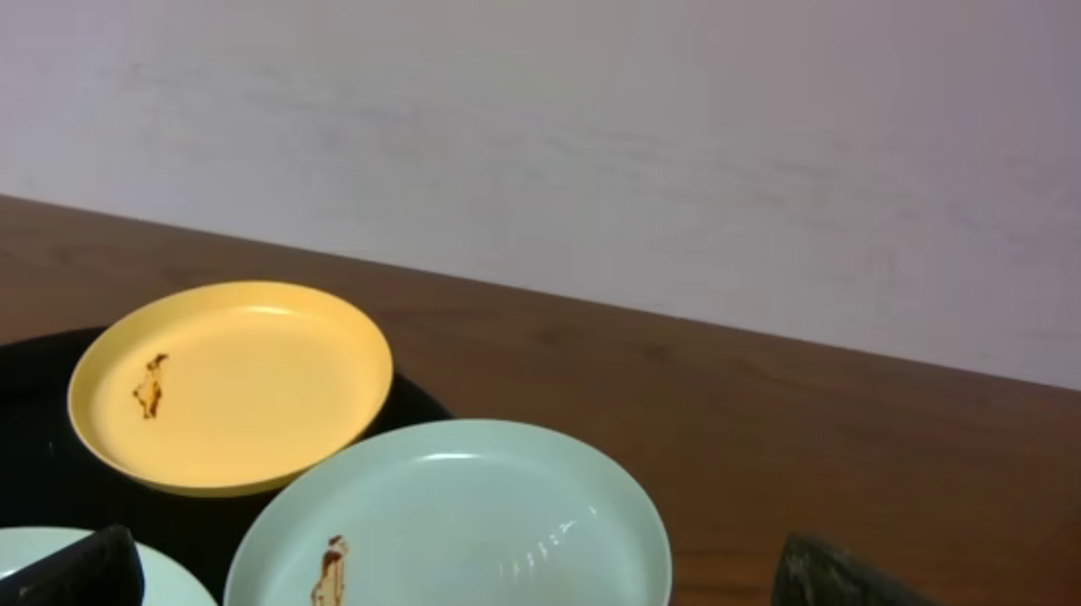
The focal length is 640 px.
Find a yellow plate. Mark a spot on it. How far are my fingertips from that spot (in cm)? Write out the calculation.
Where the fingertips would meet: at (447, 587), depth ≈ 9.5 cm
Yellow plate: at (228, 385), depth ≈ 38.9 cm
Forward = object depth - fingertip depth = 38.9 - 9.5 = 29.4 cm
Right of the fingertips ≈ -13.4 cm
Down from the fingertips ≈ -1.5 cm
Distance = √(forward² + right² + down²) = √(29.4² + (-13.4)² + (-1.5)²) = 32.3 cm
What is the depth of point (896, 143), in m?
0.511
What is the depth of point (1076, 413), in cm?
49.3
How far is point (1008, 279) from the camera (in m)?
0.547
